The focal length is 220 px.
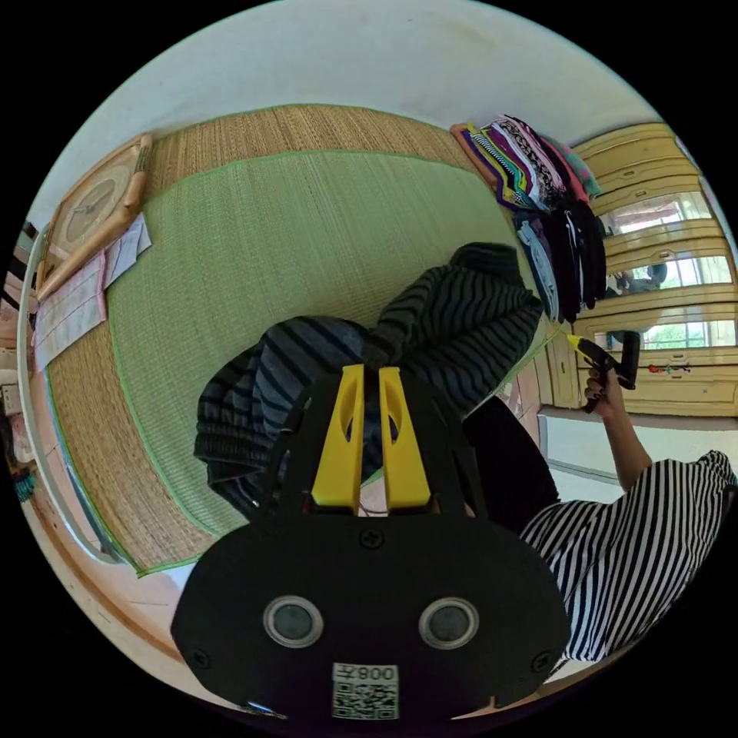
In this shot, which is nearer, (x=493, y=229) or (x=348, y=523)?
(x=348, y=523)

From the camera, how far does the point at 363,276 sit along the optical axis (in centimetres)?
36.2

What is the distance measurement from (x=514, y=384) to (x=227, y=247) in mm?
1802

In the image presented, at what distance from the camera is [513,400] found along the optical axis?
1445mm

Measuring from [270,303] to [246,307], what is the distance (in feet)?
0.123

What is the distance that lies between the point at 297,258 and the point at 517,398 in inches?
69.81

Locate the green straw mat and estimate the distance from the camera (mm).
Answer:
(254,254), 283 mm

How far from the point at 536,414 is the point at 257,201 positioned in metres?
2.330

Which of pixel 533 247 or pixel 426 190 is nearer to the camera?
pixel 426 190

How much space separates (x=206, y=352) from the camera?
26.0 centimetres

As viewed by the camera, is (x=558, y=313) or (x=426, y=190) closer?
(x=426, y=190)

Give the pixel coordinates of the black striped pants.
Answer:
(400, 338)

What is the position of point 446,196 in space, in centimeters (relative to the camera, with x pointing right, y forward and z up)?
(20.7, 45.2, 50.0)

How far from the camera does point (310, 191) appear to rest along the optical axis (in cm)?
31.1

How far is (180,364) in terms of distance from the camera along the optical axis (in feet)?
0.794

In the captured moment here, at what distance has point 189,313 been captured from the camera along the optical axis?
0.246m

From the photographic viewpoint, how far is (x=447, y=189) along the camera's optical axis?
17.95 inches

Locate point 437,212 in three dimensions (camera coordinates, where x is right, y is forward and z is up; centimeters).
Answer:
(16.5, 43.6, 41.3)

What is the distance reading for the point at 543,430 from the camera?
5.409ft
